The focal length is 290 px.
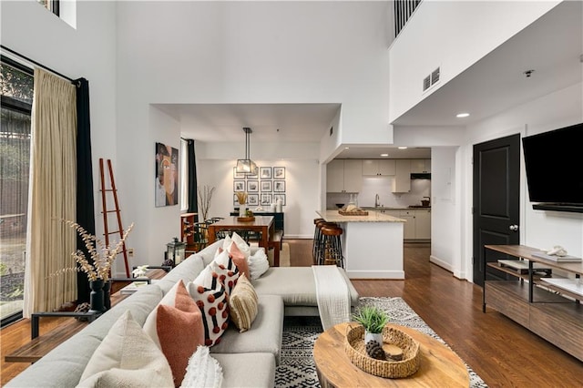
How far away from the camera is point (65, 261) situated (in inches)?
131

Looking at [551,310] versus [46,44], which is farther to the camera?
[46,44]

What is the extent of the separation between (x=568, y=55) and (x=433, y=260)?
4.13 metres

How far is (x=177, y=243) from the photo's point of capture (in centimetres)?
364

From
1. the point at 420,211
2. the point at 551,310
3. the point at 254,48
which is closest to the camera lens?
the point at 551,310

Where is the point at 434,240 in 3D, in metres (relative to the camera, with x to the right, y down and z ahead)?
(2.69, 0.88, 5.50)

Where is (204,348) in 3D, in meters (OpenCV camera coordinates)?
(-0.40, 0.70, 1.34)

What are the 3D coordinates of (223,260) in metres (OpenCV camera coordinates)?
(-0.52, 0.51, 2.25)

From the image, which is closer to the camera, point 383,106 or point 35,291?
point 35,291

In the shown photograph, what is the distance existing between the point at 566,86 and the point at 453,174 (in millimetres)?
2217

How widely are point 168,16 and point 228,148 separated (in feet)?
13.6

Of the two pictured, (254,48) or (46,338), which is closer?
(46,338)

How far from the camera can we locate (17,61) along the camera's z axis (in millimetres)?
2826

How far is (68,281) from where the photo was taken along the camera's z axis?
3365mm

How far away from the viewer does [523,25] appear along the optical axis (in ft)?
5.90

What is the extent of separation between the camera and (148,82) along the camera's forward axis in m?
4.27

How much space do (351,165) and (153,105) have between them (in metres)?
5.42

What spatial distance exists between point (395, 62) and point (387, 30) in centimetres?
60

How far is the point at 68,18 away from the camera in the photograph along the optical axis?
3592mm

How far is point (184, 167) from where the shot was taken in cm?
776

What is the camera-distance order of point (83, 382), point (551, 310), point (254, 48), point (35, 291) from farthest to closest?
point (254, 48) > point (35, 291) > point (551, 310) > point (83, 382)

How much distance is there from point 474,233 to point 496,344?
216 cm

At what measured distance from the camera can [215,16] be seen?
4238 millimetres
